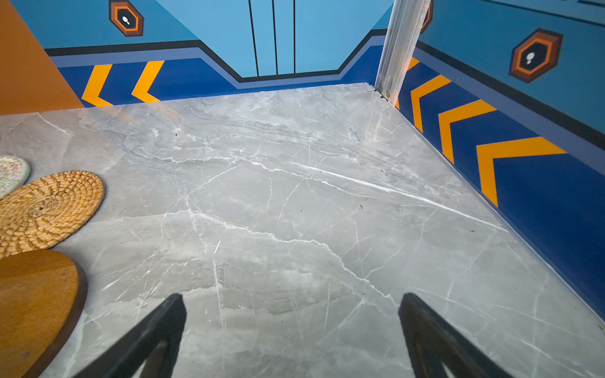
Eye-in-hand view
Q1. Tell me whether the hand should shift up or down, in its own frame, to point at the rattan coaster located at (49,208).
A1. down

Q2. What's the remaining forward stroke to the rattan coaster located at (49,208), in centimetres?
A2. about 12.5 centimetres

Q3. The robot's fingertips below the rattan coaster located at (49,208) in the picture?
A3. yes

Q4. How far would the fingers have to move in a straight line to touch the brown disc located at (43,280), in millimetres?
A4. about 208 millimetres

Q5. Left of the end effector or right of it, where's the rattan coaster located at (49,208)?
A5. left

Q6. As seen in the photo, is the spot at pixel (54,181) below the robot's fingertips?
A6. no

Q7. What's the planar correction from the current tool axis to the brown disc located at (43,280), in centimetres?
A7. left by 19.4 centimetres; down by 5.0 centimetres

